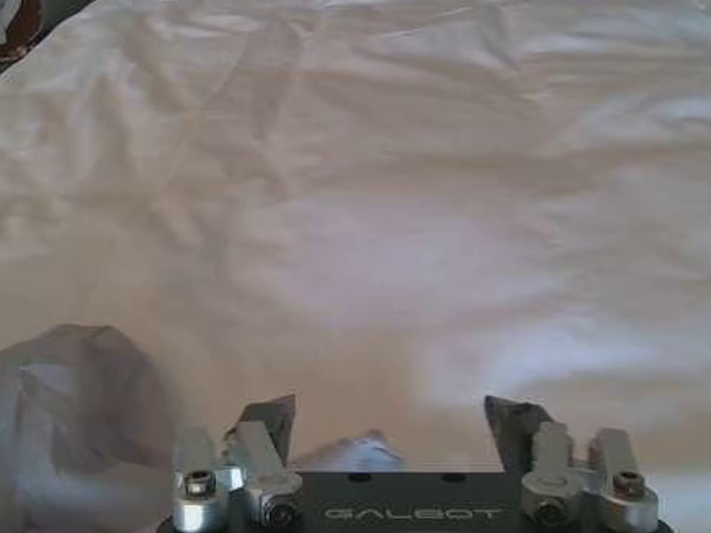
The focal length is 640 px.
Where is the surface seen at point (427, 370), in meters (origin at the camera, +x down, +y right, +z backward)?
(0.062, 0.043, -0.385)

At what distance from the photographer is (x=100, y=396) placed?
1.155 ft

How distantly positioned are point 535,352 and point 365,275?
0.446 feet

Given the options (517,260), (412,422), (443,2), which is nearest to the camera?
(412,422)

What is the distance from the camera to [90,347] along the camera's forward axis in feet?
1.231

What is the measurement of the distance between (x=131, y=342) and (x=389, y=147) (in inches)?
12.25

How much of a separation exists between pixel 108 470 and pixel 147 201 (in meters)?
0.315

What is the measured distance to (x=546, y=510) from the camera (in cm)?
13.0

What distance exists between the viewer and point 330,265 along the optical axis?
475mm

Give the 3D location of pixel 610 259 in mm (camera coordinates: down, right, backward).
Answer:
(-5, 173, -431)

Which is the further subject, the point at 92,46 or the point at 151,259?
the point at 92,46

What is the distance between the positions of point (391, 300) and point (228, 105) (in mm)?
418

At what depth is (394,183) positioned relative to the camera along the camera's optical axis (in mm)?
552

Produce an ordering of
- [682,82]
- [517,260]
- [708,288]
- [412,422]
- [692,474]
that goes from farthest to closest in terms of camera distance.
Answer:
[682,82] > [517,260] > [708,288] > [412,422] > [692,474]

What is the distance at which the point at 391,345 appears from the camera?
405 mm

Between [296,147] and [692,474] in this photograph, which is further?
[296,147]

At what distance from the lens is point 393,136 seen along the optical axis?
63.3 cm

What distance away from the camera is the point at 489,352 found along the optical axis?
15.18 inches

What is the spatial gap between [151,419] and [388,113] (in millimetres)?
428

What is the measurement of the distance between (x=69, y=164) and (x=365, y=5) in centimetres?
61.7

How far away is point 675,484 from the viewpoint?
29.7 cm

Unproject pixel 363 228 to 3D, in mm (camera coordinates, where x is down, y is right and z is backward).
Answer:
(-30, 7, -505)

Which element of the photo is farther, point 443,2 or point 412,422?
point 443,2
